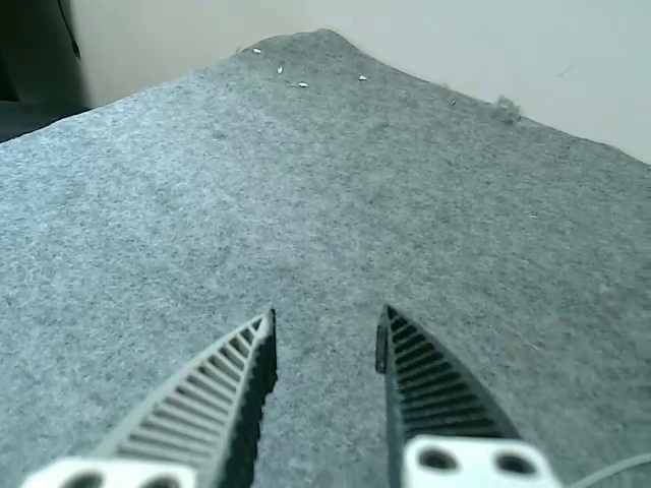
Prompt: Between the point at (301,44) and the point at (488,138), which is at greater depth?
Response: the point at (301,44)

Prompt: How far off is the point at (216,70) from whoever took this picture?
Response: 41.7 cm

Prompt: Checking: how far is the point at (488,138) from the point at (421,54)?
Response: 12.7 cm

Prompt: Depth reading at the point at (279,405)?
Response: 22.2 cm

